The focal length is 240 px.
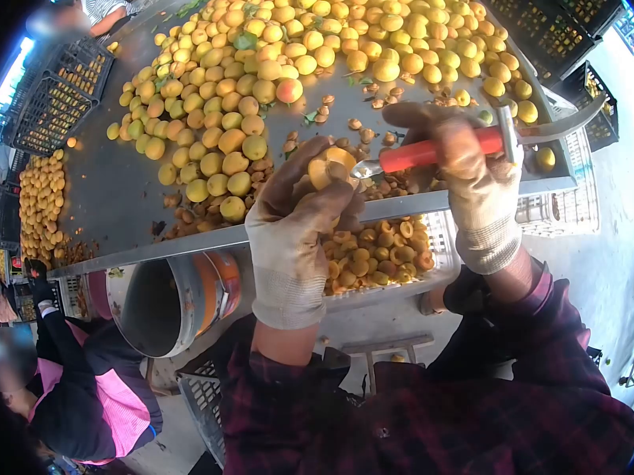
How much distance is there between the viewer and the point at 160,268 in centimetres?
43.4

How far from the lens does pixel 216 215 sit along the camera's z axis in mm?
375

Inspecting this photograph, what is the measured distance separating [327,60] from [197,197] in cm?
34.8

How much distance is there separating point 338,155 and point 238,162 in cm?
22.7

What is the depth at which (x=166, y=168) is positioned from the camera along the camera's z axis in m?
0.39

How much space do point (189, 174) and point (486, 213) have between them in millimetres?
423

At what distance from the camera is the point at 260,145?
14.39 inches

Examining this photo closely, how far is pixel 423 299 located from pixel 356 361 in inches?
11.70

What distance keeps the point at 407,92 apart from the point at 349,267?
1.348 ft

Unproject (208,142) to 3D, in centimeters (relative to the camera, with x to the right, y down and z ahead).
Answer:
(-19.4, -16.6, 37.4)

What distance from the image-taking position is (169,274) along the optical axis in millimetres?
433

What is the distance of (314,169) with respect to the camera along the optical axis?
19.7cm

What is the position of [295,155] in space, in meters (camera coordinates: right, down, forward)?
(-0.019, -0.070, 0.199)

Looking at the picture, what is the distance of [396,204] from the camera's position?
1.008 feet

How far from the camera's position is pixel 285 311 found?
0.608 feet

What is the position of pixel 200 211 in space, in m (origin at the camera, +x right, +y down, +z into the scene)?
(-0.202, -0.044, 0.384)

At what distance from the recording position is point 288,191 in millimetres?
210
